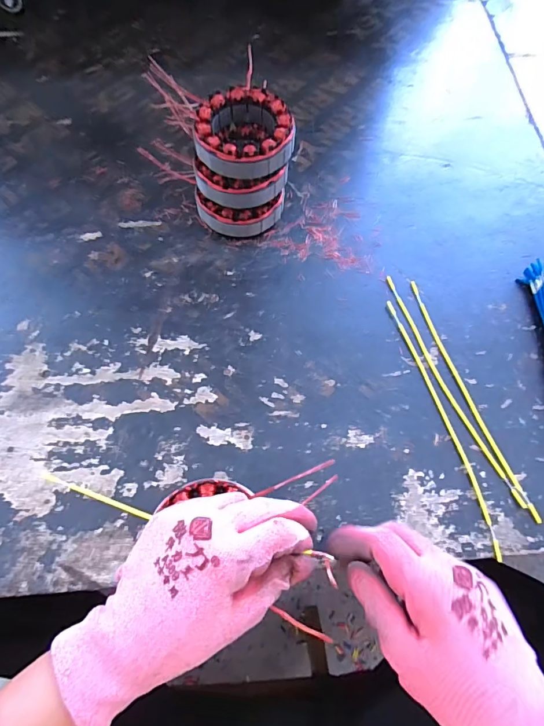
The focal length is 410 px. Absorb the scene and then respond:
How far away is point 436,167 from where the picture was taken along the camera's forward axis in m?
0.47

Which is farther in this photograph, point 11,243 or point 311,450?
point 11,243

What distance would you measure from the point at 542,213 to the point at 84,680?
1.809 feet

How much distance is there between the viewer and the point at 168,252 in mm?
410

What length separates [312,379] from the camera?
361 mm

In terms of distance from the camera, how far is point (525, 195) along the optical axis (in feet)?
1.47

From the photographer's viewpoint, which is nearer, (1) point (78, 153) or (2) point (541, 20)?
(1) point (78, 153)

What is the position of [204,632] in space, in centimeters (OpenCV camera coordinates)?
(-3.6, 14.3, 21.8)

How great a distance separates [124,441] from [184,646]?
16.1 centimetres

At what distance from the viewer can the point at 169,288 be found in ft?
1.28

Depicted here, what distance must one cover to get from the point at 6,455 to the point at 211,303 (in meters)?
0.21

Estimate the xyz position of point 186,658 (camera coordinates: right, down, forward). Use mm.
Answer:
(-45, 156, 217)

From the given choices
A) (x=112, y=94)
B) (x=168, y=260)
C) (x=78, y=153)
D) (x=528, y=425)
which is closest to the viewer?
(x=528, y=425)

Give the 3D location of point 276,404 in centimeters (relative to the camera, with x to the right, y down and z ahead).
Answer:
(0.4, 3.5, 35.0)

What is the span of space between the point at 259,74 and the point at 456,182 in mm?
273

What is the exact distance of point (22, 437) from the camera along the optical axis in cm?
32.8

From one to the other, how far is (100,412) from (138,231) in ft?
0.63

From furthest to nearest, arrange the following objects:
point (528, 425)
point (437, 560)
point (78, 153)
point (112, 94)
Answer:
point (112, 94)
point (78, 153)
point (528, 425)
point (437, 560)

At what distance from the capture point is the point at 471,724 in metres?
0.20

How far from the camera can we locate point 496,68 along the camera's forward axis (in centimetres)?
53.0

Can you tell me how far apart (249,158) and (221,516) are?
279 mm

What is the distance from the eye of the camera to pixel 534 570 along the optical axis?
2.653 feet

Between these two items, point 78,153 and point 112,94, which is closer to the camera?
point 78,153
